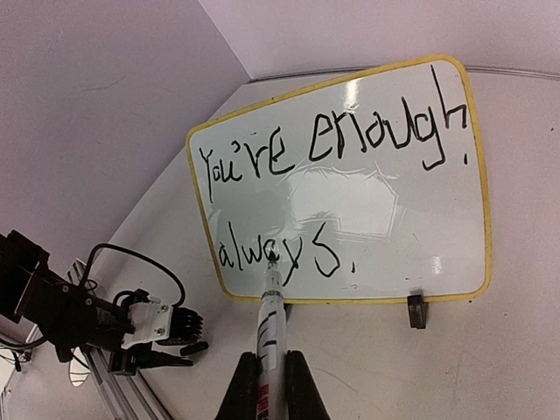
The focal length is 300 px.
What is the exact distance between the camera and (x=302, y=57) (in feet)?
2.375

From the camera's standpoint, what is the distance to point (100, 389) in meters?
0.379

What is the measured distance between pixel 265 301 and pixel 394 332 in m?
0.217

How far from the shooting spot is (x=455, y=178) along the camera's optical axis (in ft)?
0.684

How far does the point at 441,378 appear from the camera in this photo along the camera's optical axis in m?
0.215

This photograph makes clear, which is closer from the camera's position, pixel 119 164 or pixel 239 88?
pixel 119 164

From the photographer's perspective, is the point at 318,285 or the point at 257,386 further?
the point at 318,285

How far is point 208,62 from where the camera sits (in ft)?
2.622

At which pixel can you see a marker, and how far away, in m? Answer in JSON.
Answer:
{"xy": [273, 315], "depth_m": 0.102}

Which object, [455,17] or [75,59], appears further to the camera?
[75,59]

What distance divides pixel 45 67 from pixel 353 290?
758 mm

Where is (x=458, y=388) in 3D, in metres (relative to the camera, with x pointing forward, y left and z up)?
(0.202, -0.165, -0.157)

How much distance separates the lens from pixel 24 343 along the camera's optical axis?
22.04 inches

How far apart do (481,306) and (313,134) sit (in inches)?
9.11

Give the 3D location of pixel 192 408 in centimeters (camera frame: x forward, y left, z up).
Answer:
(31.3, 10.0, -24.5)

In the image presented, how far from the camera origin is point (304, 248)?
0.295 meters

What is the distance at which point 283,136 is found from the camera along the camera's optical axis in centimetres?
27.3
